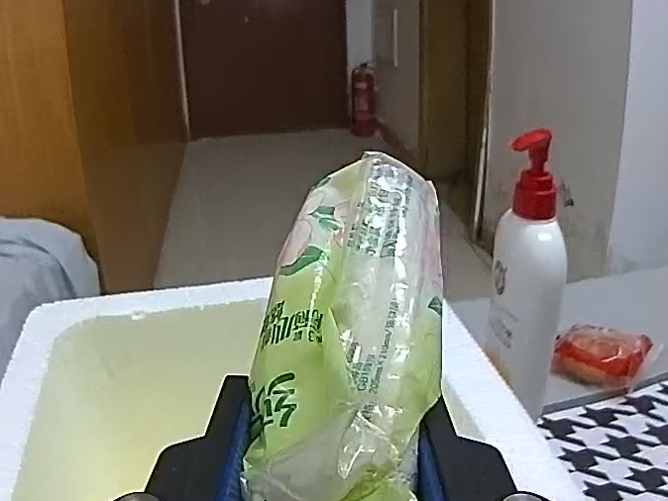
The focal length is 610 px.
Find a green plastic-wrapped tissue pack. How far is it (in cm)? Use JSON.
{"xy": [347, 386], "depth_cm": 9.6}
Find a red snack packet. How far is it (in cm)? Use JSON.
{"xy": [602, 354], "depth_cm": 42.8}
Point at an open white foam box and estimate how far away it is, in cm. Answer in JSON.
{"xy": [85, 367], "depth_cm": 24.5}
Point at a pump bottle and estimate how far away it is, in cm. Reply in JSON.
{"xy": [530, 277], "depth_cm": 35.3}
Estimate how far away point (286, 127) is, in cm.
390.6
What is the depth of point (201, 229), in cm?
256.9
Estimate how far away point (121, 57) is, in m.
1.777
